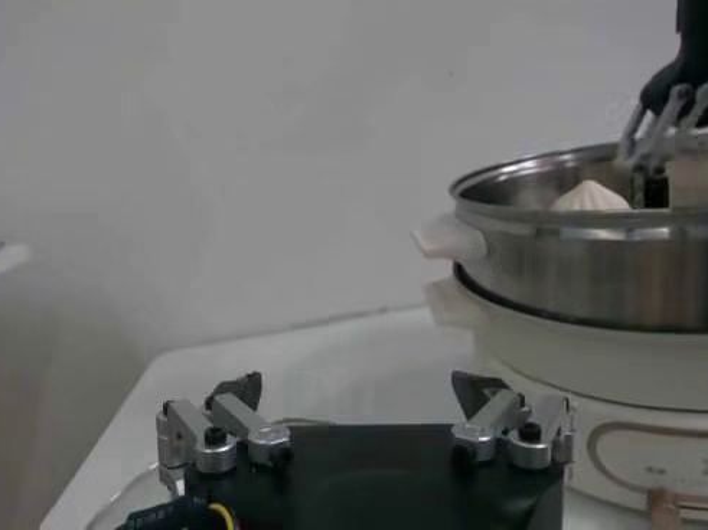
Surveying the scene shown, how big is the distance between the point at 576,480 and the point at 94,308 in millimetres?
662

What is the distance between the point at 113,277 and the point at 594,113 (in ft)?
2.384

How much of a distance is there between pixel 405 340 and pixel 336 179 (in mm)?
243

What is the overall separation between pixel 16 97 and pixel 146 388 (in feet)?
1.379

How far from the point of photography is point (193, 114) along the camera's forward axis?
2.059 ft

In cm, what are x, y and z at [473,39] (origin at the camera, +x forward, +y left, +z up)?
(62.7, -15.6, 29.5)

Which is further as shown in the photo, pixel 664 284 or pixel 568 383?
pixel 568 383

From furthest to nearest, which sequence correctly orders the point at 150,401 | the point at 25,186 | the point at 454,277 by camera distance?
the point at 25,186 > the point at 150,401 > the point at 454,277

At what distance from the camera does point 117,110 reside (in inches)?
24.30

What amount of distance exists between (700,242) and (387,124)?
0.457 metres

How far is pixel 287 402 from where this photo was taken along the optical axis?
21.15 inches

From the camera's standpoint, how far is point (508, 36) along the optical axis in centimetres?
62.9

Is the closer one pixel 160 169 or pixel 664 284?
pixel 664 284

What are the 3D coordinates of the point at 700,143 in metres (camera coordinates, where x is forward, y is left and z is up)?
(0.456, -0.324, 0.114)

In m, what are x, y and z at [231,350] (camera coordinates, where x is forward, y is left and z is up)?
(0.683, 0.180, -0.125)

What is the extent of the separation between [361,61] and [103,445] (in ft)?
1.838

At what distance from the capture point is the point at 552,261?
0.302m

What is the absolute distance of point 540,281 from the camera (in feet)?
1.033

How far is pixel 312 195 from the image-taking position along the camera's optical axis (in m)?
0.673

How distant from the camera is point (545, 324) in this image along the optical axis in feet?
1.040

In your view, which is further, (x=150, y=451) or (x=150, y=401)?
(x=150, y=401)

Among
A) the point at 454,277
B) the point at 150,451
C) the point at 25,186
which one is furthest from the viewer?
the point at 25,186

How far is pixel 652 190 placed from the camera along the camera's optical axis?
1.012ft
